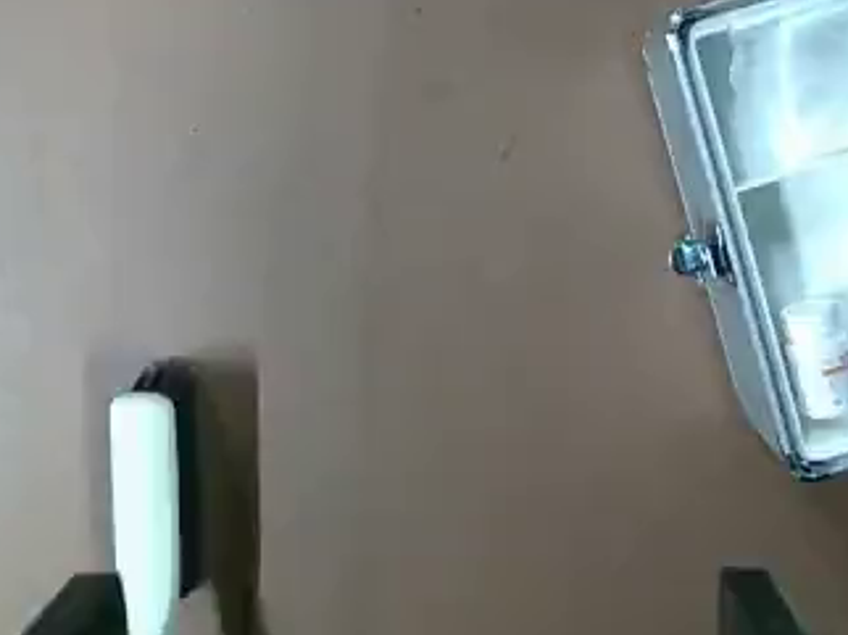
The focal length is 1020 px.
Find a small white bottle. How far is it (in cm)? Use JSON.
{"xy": [820, 351], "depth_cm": 52.0}
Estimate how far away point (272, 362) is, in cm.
63.9
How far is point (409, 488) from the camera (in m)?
0.644
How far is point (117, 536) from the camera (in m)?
0.596
